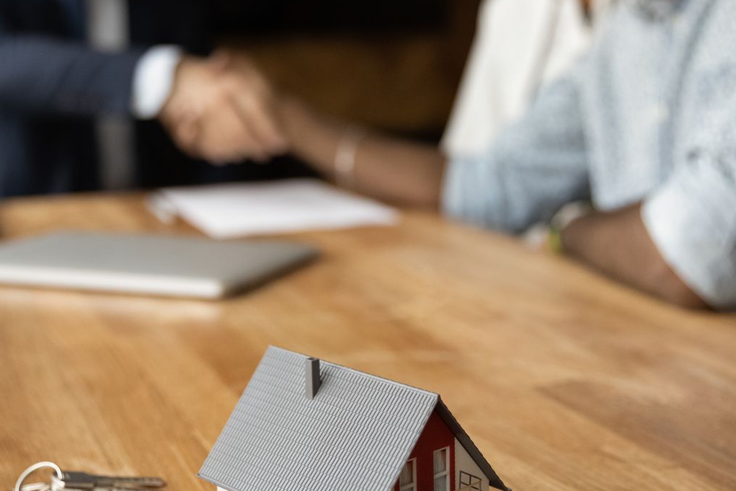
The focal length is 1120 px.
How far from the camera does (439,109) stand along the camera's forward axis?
621 centimetres

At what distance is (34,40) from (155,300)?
100 centimetres

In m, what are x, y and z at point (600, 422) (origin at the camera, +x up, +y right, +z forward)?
(-0.12, 0.15, 0.75)

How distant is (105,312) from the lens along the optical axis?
1.08m

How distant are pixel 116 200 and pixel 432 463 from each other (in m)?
1.35

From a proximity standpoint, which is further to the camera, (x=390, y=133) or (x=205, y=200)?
(x=390, y=133)

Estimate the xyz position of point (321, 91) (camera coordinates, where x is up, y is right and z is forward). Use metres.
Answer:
(0.81, -0.25, 5.90)

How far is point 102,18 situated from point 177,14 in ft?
0.61

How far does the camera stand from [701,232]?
1057 millimetres

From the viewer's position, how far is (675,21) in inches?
55.9

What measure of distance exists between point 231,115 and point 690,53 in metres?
0.77

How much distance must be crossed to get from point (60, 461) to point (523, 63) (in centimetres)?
187

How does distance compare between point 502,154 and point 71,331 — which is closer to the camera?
point 71,331

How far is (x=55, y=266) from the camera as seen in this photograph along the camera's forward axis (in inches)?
46.6

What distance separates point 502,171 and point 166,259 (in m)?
0.64

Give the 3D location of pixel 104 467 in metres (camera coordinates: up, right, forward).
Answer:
(-0.14, -0.16, 0.69)

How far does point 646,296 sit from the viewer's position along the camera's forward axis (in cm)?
110

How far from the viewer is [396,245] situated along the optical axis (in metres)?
1.39

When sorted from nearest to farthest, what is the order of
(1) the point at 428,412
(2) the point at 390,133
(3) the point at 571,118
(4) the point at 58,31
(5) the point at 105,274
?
(1) the point at 428,412 → (5) the point at 105,274 → (3) the point at 571,118 → (4) the point at 58,31 → (2) the point at 390,133

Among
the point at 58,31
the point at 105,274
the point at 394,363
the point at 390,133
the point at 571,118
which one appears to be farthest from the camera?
the point at 390,133

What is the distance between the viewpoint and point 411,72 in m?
6.11

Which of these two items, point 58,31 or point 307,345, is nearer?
point 307,345

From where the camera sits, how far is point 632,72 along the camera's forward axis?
1.53 m
